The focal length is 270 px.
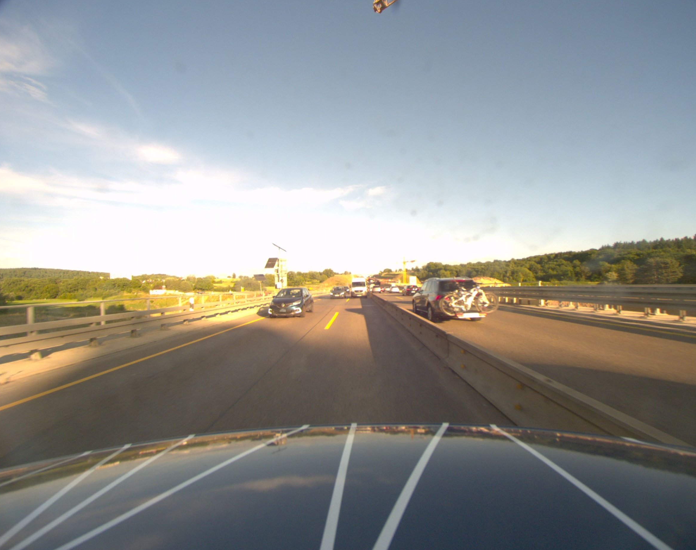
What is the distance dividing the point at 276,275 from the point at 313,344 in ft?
78.4

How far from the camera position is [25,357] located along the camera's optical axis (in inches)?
225

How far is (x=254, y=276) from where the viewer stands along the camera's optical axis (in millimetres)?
31372

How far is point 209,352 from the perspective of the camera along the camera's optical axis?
7.37m

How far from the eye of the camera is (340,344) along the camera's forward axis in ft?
25.4

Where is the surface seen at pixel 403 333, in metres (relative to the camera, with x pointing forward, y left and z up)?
(8.89, -1.83, -1.94)

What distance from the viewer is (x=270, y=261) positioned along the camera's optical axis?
98.3ft

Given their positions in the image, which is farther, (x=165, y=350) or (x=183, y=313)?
(x=183, y=313)

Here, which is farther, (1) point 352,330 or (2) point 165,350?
(1) point 352,330

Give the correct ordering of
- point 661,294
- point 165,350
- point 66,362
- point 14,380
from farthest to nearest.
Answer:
point 661,294 > point 165,350 > point 66,362 > point 14,380

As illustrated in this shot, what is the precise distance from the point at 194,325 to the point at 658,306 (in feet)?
57.1

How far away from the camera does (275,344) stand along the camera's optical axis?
8.02m

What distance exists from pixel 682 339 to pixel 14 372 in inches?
623

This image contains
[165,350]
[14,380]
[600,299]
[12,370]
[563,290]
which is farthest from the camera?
[563,290]

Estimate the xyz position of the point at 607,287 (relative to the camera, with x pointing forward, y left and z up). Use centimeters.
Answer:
(1170, -1149, -56)

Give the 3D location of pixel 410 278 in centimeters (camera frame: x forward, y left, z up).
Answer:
(5265, -1218, -81)

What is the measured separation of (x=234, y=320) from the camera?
14135mm

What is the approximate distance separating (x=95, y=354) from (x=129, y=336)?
2.43 meters

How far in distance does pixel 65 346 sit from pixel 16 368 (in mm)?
832

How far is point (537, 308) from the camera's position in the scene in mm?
14624

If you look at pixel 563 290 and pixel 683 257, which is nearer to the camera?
pixel 563 290

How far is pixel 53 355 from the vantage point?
7.06 metres

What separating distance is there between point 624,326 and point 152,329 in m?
15.8
